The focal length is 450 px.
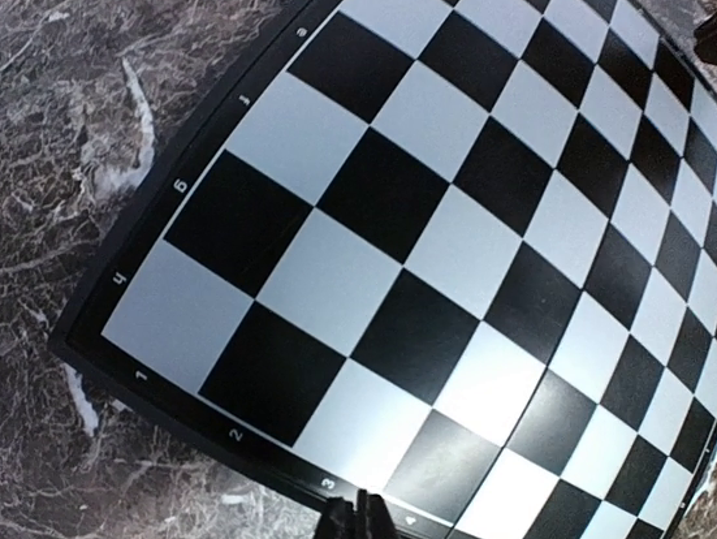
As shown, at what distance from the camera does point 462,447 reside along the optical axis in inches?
5.32

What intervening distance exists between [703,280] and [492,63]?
14.4 centimetres

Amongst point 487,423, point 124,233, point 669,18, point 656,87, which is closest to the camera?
point 124,233

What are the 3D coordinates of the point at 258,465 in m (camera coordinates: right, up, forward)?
(-0.029, -0.057, 0.119)

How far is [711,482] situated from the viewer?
7.61 inches

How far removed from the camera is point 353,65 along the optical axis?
13.5cm

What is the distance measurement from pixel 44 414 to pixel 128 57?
0.127 meters

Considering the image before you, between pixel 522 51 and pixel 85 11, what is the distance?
0.170 m

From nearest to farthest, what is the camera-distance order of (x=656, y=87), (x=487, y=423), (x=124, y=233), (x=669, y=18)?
1. (x=124, y=233)
2. (x=487, y=423)
3. (x=656, y=87)
4. (x=669, y=18)

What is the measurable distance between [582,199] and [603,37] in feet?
0.285

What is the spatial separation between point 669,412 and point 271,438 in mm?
171

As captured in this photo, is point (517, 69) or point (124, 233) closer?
point (124, 233)

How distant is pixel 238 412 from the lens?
119 millimetres

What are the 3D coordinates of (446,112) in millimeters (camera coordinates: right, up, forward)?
(30, 52, 141)

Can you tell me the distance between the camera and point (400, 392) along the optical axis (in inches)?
5.17

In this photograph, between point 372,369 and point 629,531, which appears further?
point 629,531

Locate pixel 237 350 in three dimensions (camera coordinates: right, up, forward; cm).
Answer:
(-3.4, -2.3, 12.1)

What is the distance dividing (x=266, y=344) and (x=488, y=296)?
2.81 inches

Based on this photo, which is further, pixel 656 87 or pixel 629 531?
pixel 656 87

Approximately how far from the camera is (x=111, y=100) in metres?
0.130

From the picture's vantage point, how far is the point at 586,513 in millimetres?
147

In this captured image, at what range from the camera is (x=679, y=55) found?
0.184 metres

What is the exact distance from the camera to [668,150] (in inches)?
6.73
